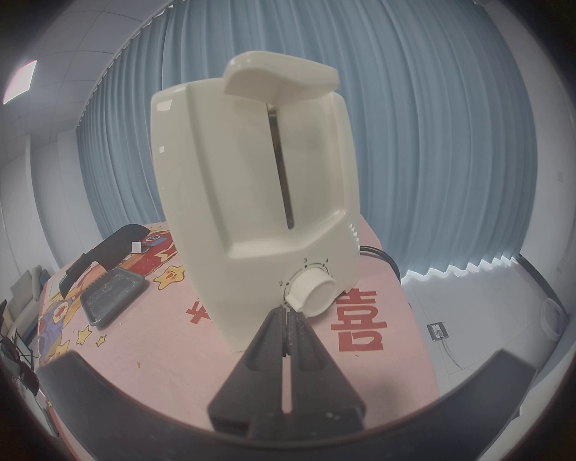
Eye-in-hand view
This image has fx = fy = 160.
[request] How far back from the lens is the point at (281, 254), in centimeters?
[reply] 8.3cm.
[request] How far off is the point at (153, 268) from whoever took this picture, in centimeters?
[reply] 21.5cm.
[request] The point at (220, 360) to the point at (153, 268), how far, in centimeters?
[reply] 22.6cm.
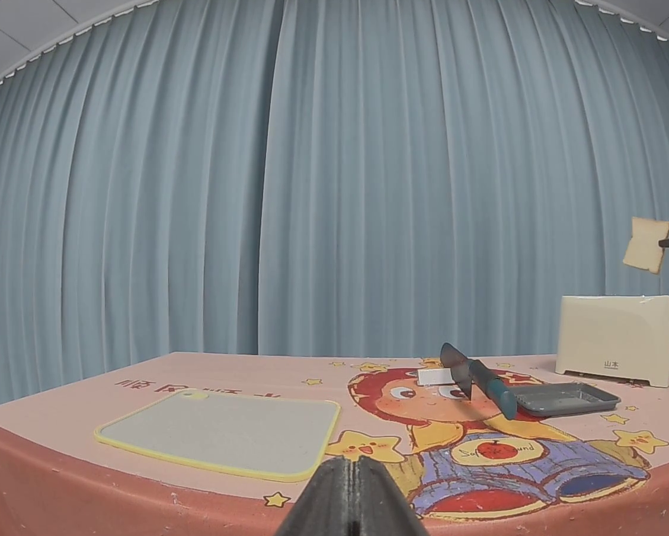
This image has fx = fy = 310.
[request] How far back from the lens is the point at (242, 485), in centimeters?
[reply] 20.8cm.
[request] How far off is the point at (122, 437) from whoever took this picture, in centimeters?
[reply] 26.2cm.
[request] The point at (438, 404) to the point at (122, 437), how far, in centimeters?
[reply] 39.7cm.
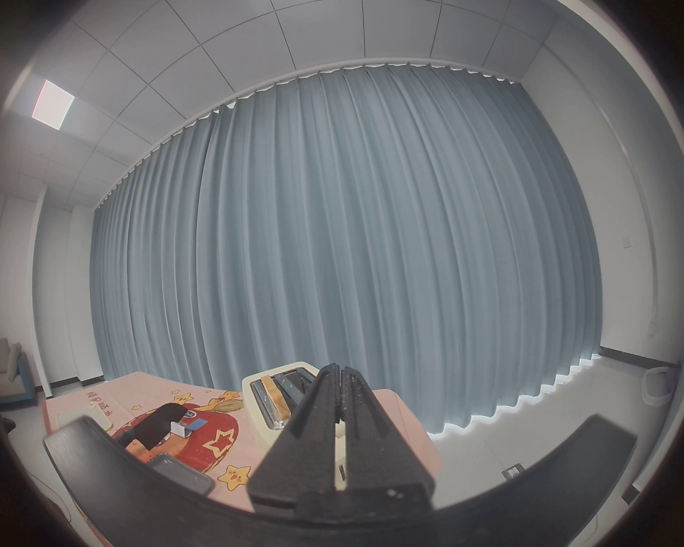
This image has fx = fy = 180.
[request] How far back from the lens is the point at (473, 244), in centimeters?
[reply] 92.3cm.
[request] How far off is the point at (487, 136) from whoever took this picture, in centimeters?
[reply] 91.7cm.
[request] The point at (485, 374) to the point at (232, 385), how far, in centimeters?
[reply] 161.9cm.
